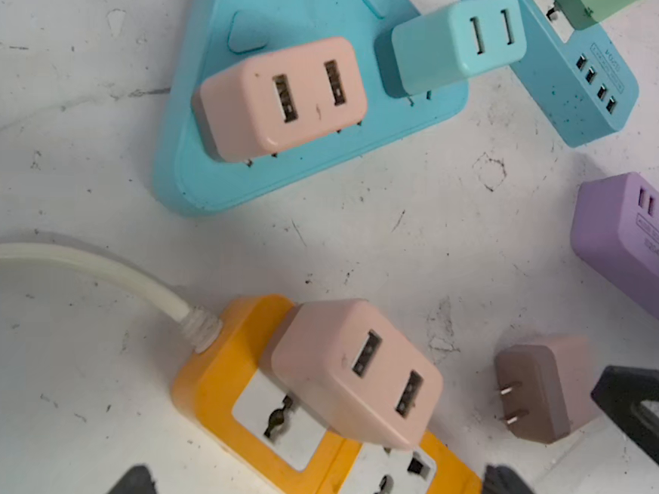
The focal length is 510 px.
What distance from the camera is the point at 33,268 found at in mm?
176

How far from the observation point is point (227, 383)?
17.3 centimetres

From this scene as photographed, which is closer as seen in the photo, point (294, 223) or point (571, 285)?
point (294, 223)

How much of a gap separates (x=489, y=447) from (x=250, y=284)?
146 millimetres

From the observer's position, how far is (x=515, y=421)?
260mm

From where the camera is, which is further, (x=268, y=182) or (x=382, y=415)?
(x=268, y=182)

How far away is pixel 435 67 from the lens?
0.619 feet

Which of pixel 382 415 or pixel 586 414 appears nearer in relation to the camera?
pixel 382 415

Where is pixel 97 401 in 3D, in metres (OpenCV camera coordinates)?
(-0.081, 0.050, 0.182)

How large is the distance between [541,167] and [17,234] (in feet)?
0.905

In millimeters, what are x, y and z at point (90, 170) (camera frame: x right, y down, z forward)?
(-90, -27, 188)

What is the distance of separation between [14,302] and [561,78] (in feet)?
0.959

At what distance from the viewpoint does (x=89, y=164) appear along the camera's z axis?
0.189 meters

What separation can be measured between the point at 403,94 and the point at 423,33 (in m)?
0.033

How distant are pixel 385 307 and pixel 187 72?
13.1 centimetres

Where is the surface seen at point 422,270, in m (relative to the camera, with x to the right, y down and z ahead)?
(0.046, 0.010, 0.256)

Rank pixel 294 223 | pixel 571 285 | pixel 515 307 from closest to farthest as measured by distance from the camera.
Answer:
pixel 294 223 → pixel 515 307 → pixel 571 285

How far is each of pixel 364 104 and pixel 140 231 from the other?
0.098 m

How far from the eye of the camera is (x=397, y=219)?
253 millimetres

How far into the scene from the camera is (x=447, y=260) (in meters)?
0.264

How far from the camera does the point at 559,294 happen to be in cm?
30.1

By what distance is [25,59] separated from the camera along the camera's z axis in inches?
7.16

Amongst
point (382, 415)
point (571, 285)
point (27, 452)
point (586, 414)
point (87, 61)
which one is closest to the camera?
point (382, 415)
